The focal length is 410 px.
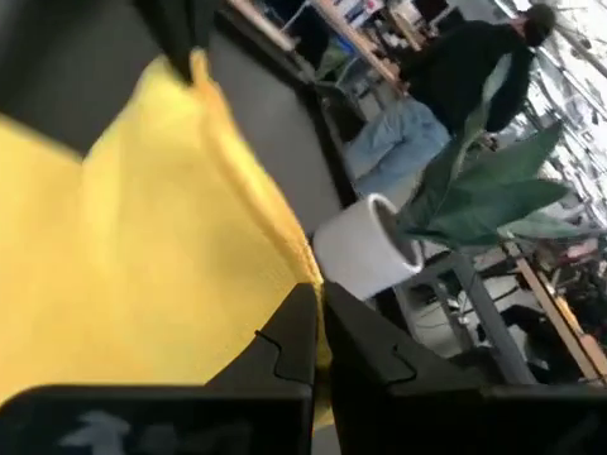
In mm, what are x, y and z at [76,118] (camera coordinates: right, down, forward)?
(-151, -73, 263)

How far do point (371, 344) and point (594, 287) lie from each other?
3.797 meters

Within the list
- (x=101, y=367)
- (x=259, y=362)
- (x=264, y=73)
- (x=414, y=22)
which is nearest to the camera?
(x=259, y=362)

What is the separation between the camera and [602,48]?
3.884m

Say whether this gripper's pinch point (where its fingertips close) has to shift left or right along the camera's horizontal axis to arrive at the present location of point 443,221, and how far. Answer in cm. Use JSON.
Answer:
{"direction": "right", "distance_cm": 12.3}

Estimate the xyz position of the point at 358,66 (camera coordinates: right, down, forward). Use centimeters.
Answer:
(38.9, -116.2, 299.5)

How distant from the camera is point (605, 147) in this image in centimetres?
379.9

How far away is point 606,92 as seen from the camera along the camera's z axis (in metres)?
3.852

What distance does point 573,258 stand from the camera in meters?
3.344

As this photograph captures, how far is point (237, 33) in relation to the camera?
573 mm

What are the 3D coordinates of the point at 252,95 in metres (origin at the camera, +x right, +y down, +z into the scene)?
(-0.066, -0.167, 0.516)

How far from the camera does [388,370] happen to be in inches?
2.47

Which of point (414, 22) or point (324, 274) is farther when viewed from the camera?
point (414, 22)

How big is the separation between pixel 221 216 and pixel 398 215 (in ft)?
0.965

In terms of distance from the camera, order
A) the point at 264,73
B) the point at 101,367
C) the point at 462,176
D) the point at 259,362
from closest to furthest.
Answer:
the point at 259,362
the point at 101,367
the point at 462,176
the point at 264,73

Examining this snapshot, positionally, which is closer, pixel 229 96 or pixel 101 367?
pixel 101 367

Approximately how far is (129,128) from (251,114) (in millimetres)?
302

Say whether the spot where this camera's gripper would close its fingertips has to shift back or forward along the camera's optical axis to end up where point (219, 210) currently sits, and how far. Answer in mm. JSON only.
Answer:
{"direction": "forward", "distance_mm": 48}

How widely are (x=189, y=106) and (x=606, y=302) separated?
12.031ft

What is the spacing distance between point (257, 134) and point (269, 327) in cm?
41.6

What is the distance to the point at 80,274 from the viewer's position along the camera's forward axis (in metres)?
0.188

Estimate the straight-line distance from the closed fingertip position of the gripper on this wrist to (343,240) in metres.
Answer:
0.307

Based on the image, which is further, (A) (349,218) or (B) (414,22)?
(B) (414,22)

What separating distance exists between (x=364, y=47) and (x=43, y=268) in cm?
260.5

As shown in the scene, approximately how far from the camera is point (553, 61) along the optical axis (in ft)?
13.464

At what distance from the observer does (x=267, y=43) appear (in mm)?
637

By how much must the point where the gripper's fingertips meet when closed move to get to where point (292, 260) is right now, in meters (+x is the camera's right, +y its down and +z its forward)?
(-0.007, -0.008, 0.026)
